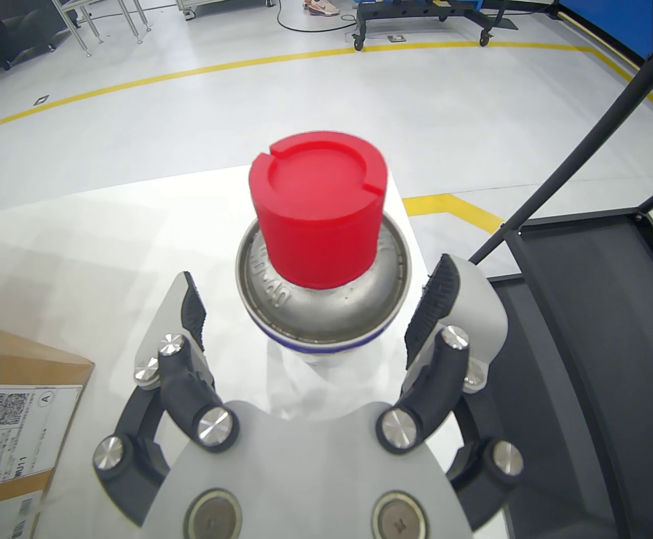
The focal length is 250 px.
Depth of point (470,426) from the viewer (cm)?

6.8 centimeters.

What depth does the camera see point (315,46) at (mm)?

1805 millimeters.

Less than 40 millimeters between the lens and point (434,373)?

Nope.

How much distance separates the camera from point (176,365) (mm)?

72 millimeters.

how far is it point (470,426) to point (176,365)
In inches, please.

3.5 inches.

